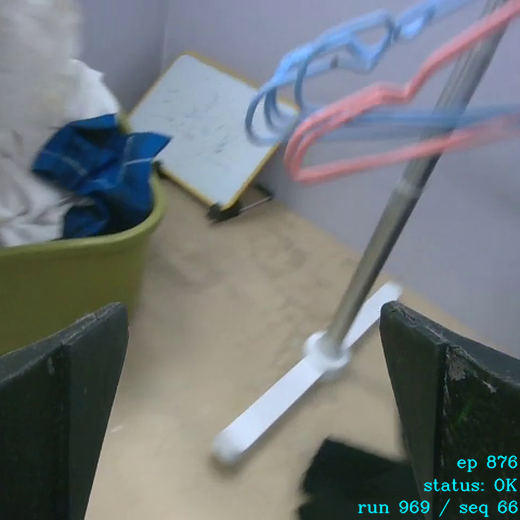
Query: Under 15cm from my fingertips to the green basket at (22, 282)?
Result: no
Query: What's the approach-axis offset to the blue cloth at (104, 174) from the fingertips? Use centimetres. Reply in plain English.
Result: Roughly 29.4cm.
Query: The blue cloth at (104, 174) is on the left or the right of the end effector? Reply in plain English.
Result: Easy: left.
